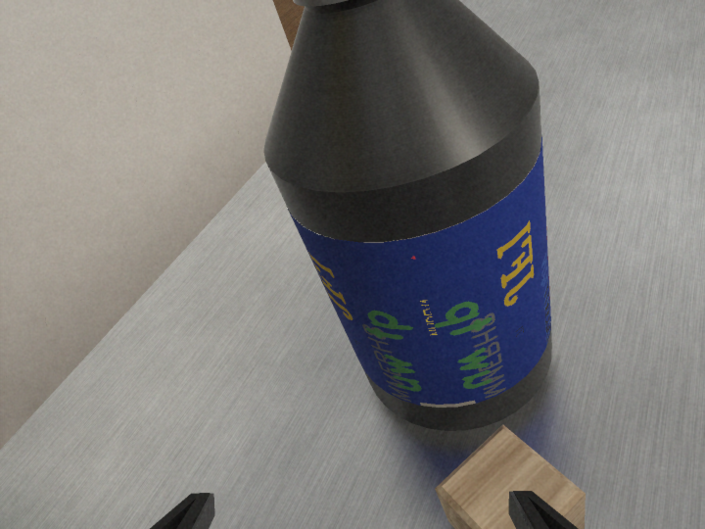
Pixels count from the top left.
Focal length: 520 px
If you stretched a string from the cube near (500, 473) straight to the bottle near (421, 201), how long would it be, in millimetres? Taking depth into account, the cube near (500, 473) and the bottle near (421, 201) are 74 millimetres apart.
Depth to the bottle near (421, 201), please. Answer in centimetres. The range from the camera to the bottle near (421, 201) is 10.7 centimetres.
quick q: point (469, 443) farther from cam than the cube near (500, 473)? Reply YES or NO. YES
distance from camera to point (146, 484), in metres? From the viewpoint of this photo, point (146, 484) is 0.189 metres away.
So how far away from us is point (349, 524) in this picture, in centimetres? From the viewpoint of this photo, point (349, 524) is 15.8 centimetres away.
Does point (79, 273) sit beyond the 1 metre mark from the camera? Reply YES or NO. NO
